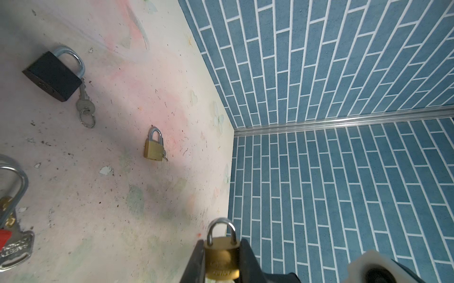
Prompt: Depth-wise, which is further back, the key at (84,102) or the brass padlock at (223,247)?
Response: Ranking the key at (84,102) and the brass padlock at (223,247) by depth, the farther comes out as the key.

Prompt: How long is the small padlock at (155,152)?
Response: The longest visible dimension of the small padlock at (155,152) is 5.7 cm.

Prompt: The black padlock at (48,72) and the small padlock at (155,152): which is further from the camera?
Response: Ranking the black padlock at (48,72) and the small padlock at (155,152) by depth, the farther comes out as the small padlock.

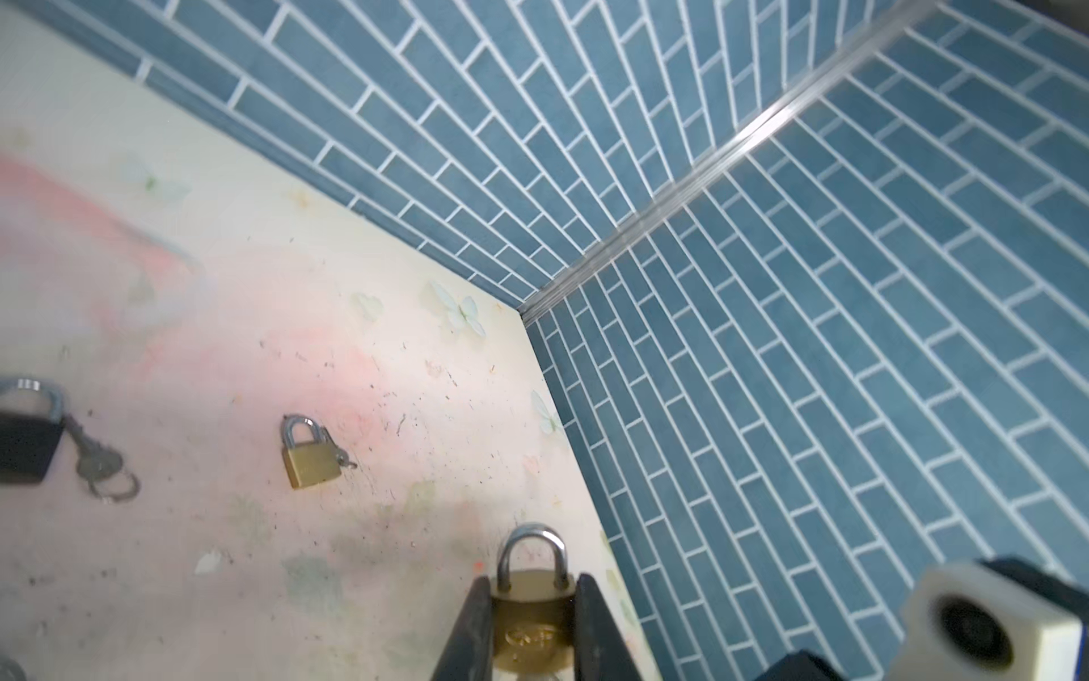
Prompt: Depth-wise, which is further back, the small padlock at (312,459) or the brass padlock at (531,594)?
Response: Ranking the small padlock at (312,459) and the brass padlock at (531,594) by depth, the farther comes out as the small padlock.

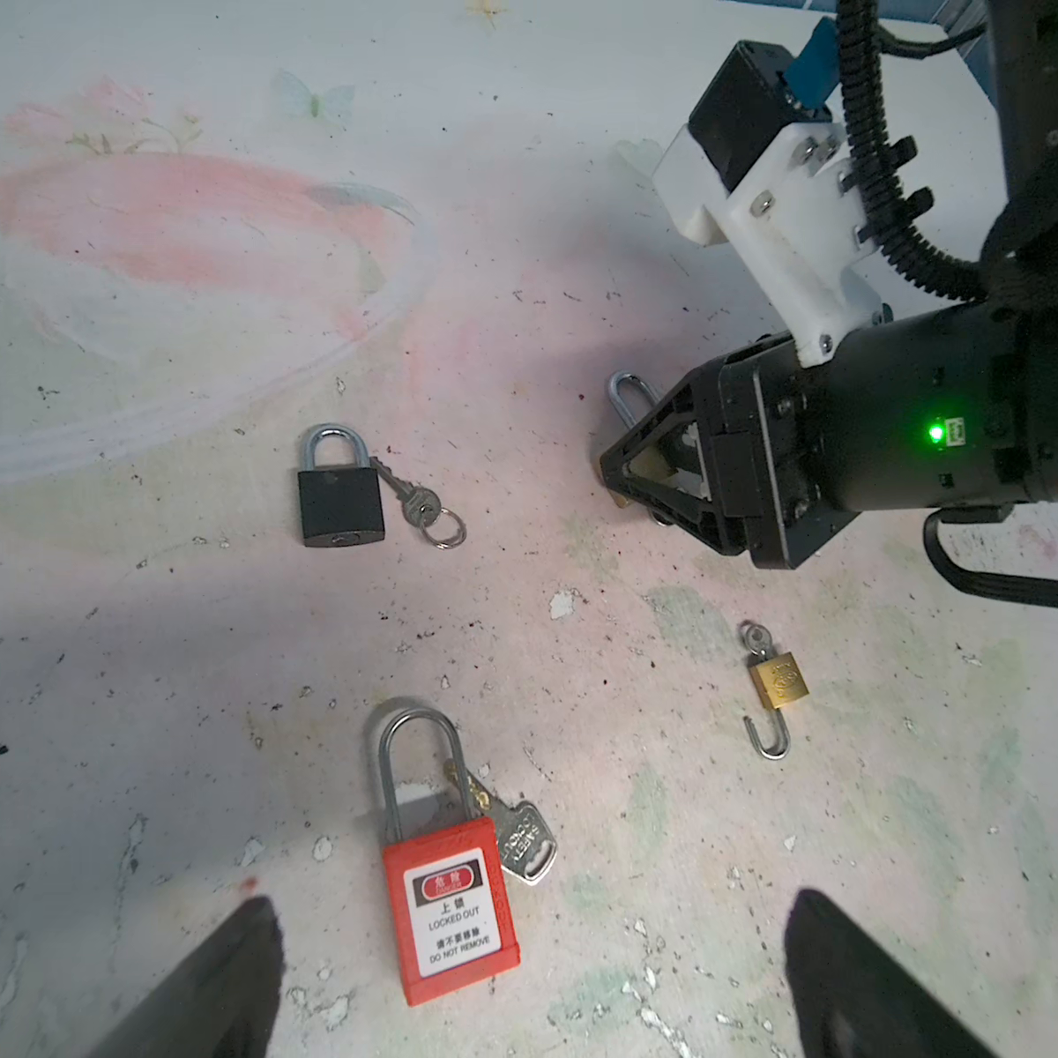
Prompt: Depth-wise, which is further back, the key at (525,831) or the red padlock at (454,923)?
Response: Ranking the key at (525,831) and the red padlock at (454,923) by depth, the farther comes out as the key.

